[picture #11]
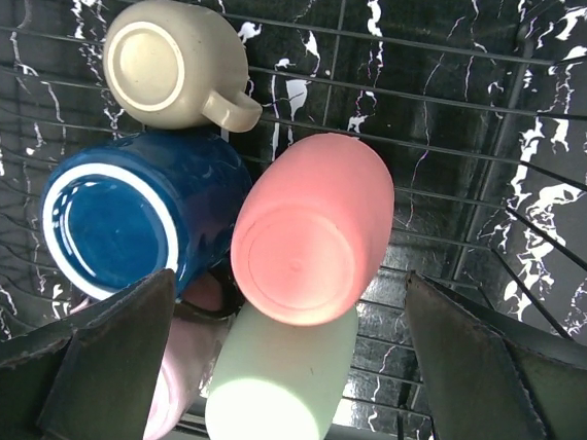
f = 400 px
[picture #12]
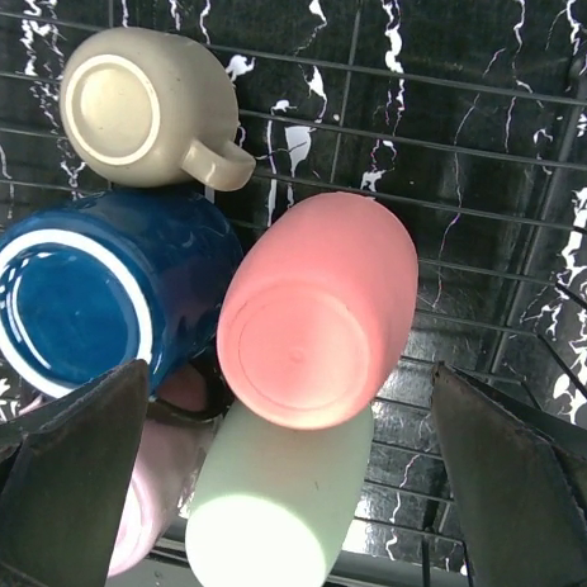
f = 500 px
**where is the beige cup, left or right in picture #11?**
left

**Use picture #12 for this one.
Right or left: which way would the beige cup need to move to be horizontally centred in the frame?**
right

